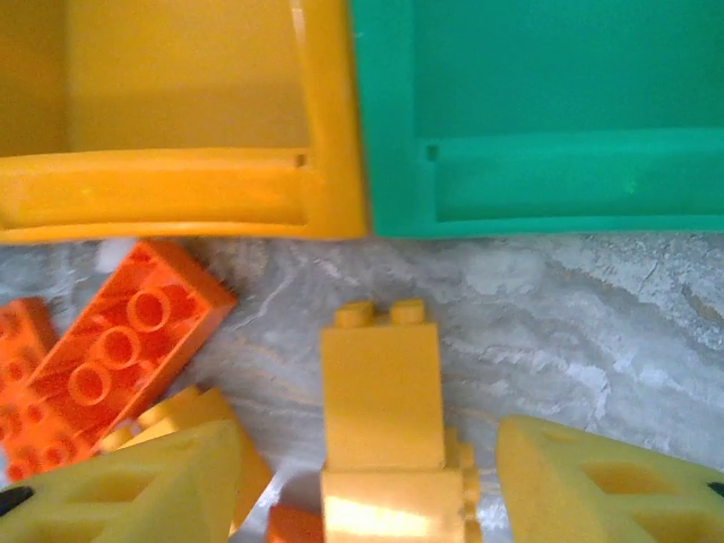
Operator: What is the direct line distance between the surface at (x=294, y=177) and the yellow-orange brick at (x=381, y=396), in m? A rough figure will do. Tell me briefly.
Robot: The surface at (x=294, y=177) and the yellow-orange brick at (x=381, y=396) sit about 0.06 meters from each other.
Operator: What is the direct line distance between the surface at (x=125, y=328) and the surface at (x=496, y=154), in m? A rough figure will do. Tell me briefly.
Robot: The surface at (x=125, y=328) and the surface at (x=496, y=154) sit about 0.12 meters from each other.
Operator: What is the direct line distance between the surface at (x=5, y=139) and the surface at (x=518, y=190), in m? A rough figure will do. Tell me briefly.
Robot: The surface at (x=5, y=139) and the surface at (x=518, y=190) sit about 0.15 meters from each other.
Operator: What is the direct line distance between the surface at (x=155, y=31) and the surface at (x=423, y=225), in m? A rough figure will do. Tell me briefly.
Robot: The surface at (x=155, y=31) and the surface at (x=423, y=225) sit about 0.12 meters from each other.
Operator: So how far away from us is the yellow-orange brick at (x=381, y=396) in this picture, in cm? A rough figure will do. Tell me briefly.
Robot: The camera is separated from the yellow-orange brick at (x=381, y=396) by 12 centimeters.
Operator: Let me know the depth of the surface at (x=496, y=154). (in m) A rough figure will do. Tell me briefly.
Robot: The camera is separated from the surface at (x=496, y=154) by 0.09 meters.
